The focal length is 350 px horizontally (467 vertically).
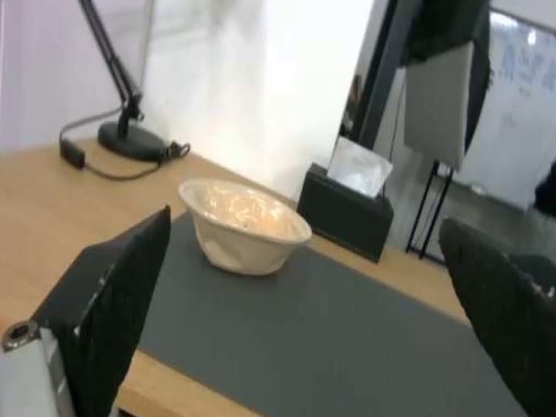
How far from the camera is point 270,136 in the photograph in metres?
0.922

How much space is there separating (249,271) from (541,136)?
8.956ft

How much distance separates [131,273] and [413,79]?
2.161 meters

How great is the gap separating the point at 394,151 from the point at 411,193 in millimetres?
305

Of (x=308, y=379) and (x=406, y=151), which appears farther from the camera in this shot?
(x=406, y=151)

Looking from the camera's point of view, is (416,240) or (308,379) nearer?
(308,379)

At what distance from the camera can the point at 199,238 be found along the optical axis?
504 millimetres

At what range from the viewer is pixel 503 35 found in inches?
94.82

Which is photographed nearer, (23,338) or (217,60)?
(23,338)

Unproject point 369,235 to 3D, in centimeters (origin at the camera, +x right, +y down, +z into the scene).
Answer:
(19.7, 4.4, 75.4)

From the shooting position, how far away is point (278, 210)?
1.954ft

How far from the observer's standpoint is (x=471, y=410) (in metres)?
0.448

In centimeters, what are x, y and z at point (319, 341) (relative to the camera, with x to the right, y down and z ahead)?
(5.5, 13.3, 45.9)

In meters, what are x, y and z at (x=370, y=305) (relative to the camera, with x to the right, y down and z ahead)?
(0.158, 0.124, 0.592)

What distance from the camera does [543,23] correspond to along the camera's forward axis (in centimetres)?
243.6

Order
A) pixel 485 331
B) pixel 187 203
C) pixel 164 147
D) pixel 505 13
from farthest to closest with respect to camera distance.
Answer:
pixel 505 13 → pixel 164 147 → pixel 187 203 → pixel 485 331

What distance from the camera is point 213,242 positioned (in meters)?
0.494

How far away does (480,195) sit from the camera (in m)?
2.744

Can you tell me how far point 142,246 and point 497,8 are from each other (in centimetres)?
304.9

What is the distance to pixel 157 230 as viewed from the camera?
11.8 centimetres

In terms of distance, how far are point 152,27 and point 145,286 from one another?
0.947 meters

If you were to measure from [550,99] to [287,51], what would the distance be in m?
2.392

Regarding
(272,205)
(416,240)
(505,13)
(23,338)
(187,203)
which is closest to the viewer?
(23,338)
